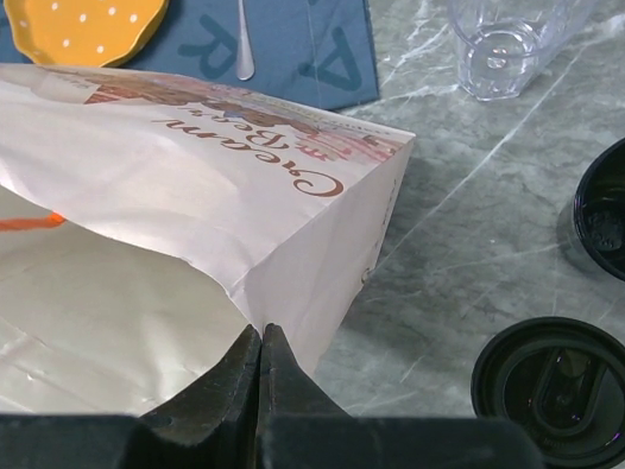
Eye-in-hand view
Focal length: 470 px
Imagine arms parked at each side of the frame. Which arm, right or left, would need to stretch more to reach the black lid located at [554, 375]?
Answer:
Left
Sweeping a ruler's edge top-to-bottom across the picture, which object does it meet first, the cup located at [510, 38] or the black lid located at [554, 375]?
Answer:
The cup
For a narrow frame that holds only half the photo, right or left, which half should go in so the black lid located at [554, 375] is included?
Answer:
Right
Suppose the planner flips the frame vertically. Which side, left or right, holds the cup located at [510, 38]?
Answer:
Right
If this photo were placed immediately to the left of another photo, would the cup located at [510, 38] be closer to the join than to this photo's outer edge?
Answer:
Yes
